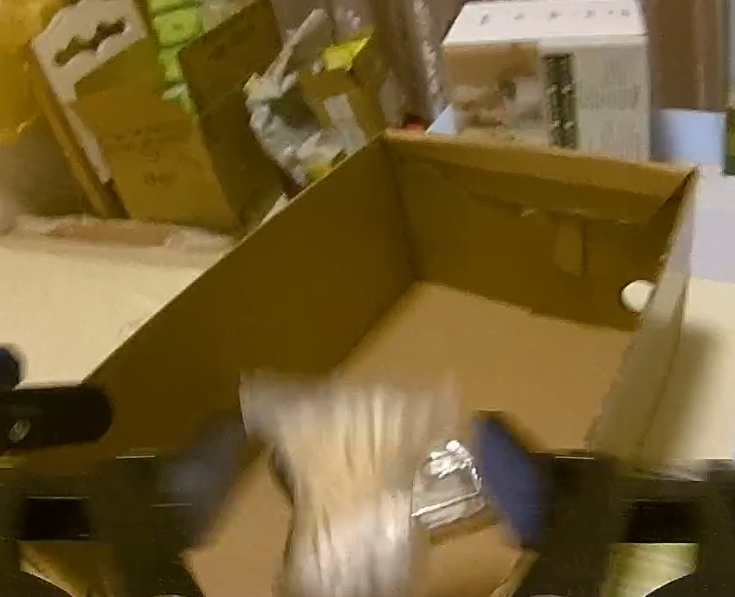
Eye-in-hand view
Input: From the viewpoint of this shot, is the spot at pixel [282, 184] under 200 cm away? Return a boolean.
Output: True
Input: From the viewpoint of this shot, is the spot at pixel [564, 334] under 56 cm away? Return a boolean.
Output: True
Input: From the viewpoint of this shot, is the spot at pixel [535, 263] under 65 cm away? Return a boolean.
Output: True
Input: From the viewpoint of this shot, is the spot at pixel [499, 280] under 80 cm away? Return a boolean.
Output: True
Input: From the viewpoint of this shot, is the spot at pixel [325, 506] under 7.6 cm away? Return a boolean.
Output: False
